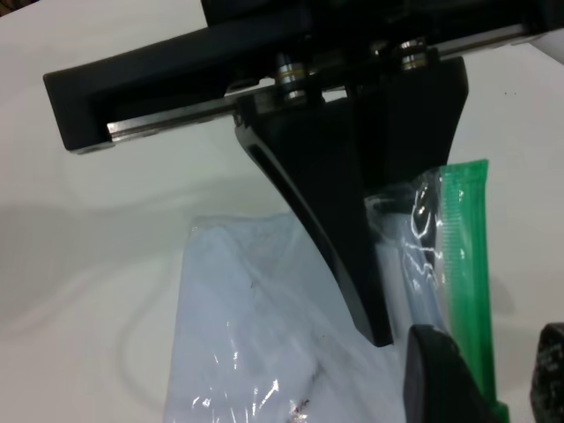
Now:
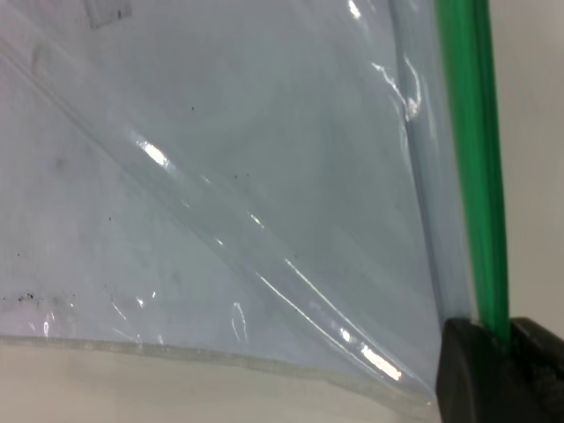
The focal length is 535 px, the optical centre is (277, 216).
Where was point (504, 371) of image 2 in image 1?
on the gripper
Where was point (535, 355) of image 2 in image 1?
on the gripper
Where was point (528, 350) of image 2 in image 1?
on the gripper
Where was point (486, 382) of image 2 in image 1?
on the gripper
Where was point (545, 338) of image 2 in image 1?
on the gripper
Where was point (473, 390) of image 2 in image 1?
on the gripper
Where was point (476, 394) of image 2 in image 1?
on the gripper
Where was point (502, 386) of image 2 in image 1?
on the gripper
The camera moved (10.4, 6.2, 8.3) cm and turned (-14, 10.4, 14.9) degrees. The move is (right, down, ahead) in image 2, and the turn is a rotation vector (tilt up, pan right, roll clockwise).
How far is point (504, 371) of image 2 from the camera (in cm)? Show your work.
Same point in image 1: it moves with the camera, so can't triangulate
Estimated depth ≈ 10.1 cm
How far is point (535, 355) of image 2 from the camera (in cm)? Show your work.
Same point in image 1: it moves with the camera, so can't triangulate
Estimated depth ≈ 11.3 cm
